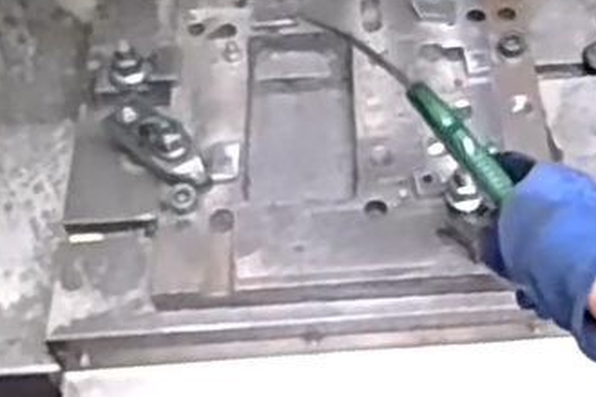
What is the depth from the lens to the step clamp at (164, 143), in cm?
90.3
